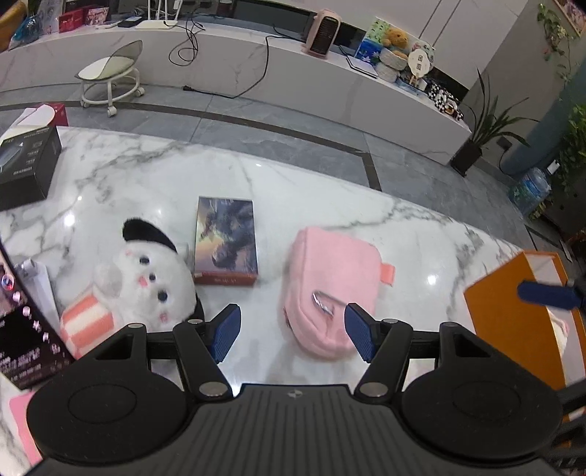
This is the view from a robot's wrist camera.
(1) Am I right that the picture box at pixel (225, 240) is wider than 12 cm? Answer yes or no.
Solution: No.
(2) Please give distance of the heater at pixel (322, 33) from the pink pouch at pixel (329, 289). Answer in cm. Leave out the unit.
Solution: 117.7
(3) For the log: distance between the picture box at pixel (225, 240) and the wheeled stool at pixel (110, 77)? Answer in cm. Leave out the unit.
Solution: 109.1
(4) distance the marble table at pixel (329, 190) and the orange container at pixel (512, 322)
Answer in cm. Leave out the unit.
Solution: 31.2
(5) Which object has the greater depth, the wheeled stool at pixel (110, 77) or the pink pouch at pixel (329, 289)?
Solution: wheeled stool
